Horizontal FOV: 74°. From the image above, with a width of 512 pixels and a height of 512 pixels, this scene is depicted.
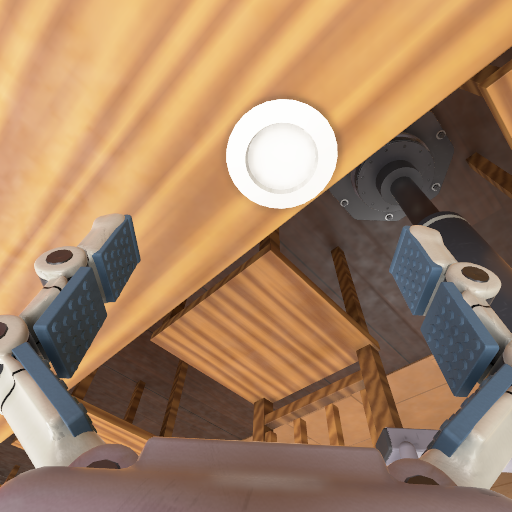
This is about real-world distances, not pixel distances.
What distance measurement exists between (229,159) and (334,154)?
0.321 feet

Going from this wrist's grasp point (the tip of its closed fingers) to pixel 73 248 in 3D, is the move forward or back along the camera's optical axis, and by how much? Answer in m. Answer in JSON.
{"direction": "back", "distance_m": 0.028}

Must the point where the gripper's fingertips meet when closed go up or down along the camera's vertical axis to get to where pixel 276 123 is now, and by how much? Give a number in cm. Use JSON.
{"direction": "up", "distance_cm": 11.1}

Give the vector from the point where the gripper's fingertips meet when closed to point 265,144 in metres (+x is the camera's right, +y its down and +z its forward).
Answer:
(0.005, -0.097, 0.172)

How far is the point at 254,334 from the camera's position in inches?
34.81

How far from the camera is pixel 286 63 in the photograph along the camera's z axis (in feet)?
0.90

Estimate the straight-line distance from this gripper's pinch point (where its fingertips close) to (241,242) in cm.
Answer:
23.9

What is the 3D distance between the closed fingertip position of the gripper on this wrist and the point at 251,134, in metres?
0.19

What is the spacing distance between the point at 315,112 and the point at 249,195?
98mm

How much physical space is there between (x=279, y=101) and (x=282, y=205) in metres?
0.10

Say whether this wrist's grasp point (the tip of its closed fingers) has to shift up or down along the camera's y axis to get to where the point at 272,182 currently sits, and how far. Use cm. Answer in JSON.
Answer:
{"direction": "up", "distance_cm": 6.7}

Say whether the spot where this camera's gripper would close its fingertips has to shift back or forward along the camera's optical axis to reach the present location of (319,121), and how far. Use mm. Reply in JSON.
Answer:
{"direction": "forward", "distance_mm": 156}

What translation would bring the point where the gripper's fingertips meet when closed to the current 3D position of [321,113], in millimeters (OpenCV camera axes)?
(54, -119, 156)

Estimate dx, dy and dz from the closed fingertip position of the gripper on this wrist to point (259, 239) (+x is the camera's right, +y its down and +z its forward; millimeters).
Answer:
(0, -13, 235)

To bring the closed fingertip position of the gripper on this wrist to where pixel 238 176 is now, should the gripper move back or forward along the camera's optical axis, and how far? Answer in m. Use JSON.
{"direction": "forward", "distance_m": 0.187}

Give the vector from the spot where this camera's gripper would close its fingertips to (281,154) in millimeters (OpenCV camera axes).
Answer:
(20, -89, 177)

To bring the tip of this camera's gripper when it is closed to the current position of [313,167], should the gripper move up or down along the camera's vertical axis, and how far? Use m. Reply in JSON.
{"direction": "up", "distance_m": 0.079}

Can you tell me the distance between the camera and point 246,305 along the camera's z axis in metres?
0.82

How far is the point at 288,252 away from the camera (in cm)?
129.4

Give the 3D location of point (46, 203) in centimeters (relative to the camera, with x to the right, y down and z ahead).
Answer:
(-22.2, -5.6, 35.8)
